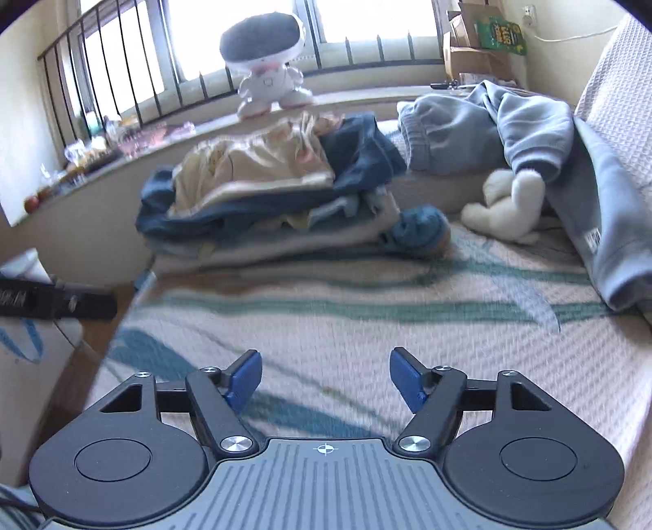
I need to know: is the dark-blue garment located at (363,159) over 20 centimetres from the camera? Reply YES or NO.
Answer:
YES
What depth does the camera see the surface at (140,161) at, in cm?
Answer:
69.5 centimetres
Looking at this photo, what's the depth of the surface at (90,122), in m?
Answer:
1.065 metres
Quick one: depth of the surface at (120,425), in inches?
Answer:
2.0 inches
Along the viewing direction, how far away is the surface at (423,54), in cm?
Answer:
89.8 centimetres
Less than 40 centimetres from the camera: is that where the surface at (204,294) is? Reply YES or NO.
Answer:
YES
